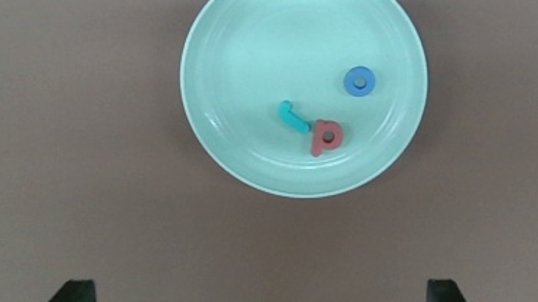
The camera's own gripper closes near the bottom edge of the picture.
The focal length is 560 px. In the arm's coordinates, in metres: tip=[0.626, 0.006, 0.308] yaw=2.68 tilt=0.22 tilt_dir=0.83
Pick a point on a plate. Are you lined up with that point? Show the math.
Plate: pixel (276, 41)
Spot straight below the gripper: (308, 44)
Gap right in the picture ~ -0.027 m
Gap up in the picture ~ 0.003 m
Picture right, in the arm's axes = (cos(yaw), sin(yaw)) = (cos(2.68), sin(2.68)) = (-0.895, 0.445)
Picture up, in the arm's axes = (-sin(yaw), cos(yaw)) = (-0.445, -0.895)
Move = gap right * picture right + gap up * picture up = -0.027 * (-0.895, 0.445) + 0.003 * (-0.445, -0.895) = (0.023, -0.015) m
Goal = tip + move = (0.626, 0.006) + (0.023, -0.015) = (0.649, -0.009) m
Length of the move = sqrt(0.023**2 + (-0.015)**2) = 0.027 m
Lined up (within 0.02 m)? 0.027 >= 0.02, so no
